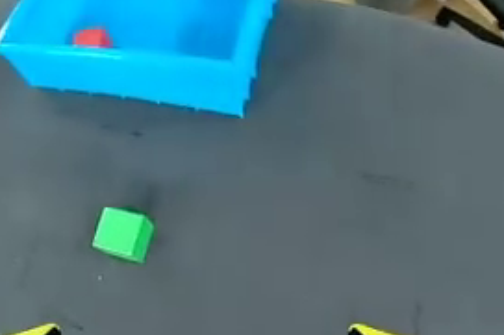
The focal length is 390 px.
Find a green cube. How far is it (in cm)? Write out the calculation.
Location: (125, 234)
Endpoints: (116, 256), (131, 212)
Apparent size = √((131 - 116)² + (256 - 212)²) = 46 px
Real size ≈ 3.1 cm
Depth = focal length · real size / apparent size = 390 · 3.1 / 46 = 26.3 cm
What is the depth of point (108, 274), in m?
0.28
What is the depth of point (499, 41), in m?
0.99
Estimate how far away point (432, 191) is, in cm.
27.0
